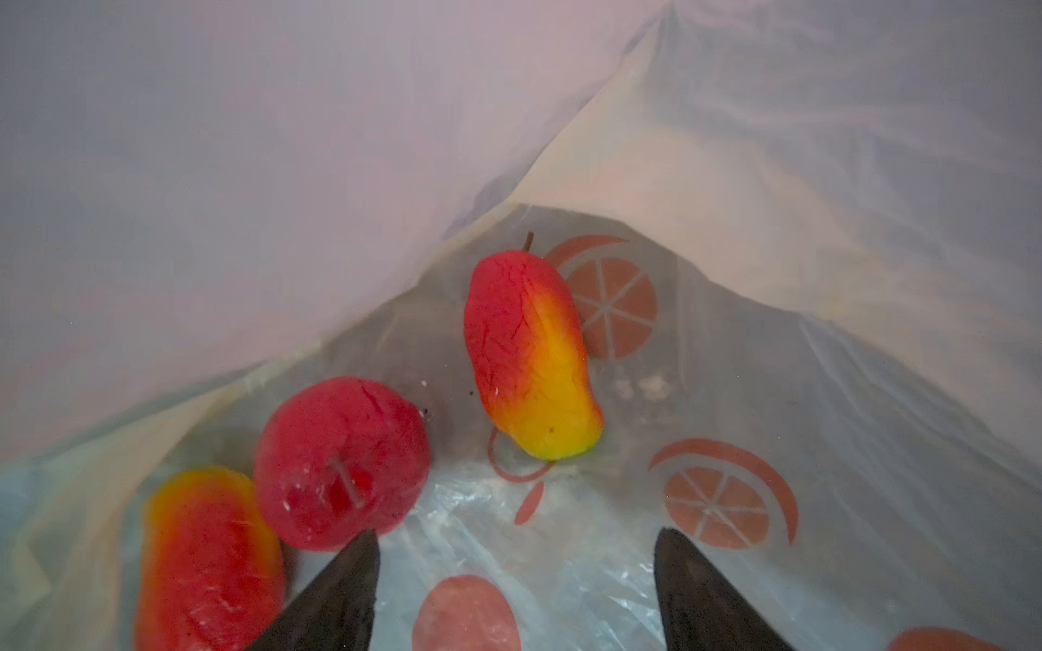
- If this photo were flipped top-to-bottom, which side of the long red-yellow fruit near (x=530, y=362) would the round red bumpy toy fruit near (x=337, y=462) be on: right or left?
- Left
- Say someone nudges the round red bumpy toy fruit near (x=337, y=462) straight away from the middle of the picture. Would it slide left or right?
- Left
